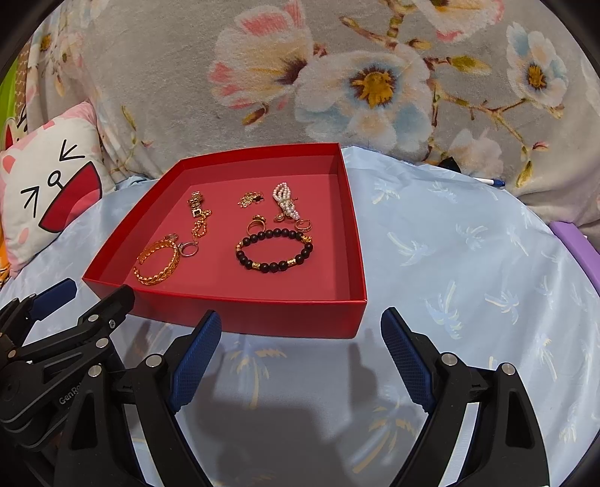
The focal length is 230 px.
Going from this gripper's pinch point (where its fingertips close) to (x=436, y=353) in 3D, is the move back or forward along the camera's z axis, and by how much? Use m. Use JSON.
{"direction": "back", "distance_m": 0.058}

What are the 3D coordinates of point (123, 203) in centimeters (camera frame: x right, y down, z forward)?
(-32.9, -9.0, 33.3)

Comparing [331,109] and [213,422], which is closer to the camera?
[213,422]

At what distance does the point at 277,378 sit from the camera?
0.443ft

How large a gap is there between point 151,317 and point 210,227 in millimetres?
126

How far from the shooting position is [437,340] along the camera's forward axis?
145 millimetres

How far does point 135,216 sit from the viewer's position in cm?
22.2

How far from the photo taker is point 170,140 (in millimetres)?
380

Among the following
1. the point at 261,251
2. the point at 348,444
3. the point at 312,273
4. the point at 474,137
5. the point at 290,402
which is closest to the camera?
the point at 348,444

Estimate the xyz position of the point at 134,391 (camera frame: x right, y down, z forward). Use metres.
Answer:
(-0.051, 0.043, 0.048)

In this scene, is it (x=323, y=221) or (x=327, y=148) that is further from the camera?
(x=327, y=148)

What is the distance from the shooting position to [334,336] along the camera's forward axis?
15.2cm

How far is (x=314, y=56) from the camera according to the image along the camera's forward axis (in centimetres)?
24.7

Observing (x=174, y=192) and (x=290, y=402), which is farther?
(x=174, y=192)

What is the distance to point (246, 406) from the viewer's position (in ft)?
0.392

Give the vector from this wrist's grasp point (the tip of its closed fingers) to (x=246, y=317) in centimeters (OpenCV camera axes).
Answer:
(-3.5, 0.4, 1.0)

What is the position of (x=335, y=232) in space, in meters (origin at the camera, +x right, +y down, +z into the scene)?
(0.035, -0.019, 0.231)

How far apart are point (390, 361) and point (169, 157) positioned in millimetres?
516

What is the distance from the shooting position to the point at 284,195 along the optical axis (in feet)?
0.871

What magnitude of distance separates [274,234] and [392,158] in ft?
0.798

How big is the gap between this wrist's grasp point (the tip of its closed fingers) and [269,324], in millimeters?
28

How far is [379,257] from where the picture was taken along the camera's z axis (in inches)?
8.33

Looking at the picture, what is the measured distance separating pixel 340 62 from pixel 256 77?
131 mm

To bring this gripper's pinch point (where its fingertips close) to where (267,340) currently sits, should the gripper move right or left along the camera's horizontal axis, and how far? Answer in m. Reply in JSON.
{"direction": "left", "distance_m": 0.025}

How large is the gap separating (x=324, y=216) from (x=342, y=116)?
19.4 centimetres

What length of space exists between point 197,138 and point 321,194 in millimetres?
287

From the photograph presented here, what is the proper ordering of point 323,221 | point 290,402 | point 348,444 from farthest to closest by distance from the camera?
point 323,221 → point 290,402 → point 348,444
